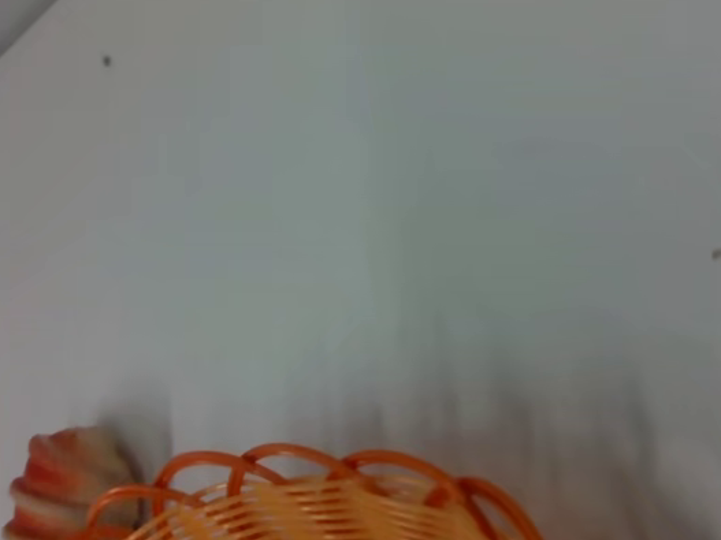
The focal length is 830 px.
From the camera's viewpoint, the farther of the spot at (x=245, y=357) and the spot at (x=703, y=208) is the spot at (x=245, y=357).
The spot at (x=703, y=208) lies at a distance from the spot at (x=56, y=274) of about 32 centimeters.
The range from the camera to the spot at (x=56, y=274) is 42 centimeters.
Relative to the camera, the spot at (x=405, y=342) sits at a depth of 25 centimeters.
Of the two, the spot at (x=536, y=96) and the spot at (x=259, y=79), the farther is the spot at (x=259, y=79).
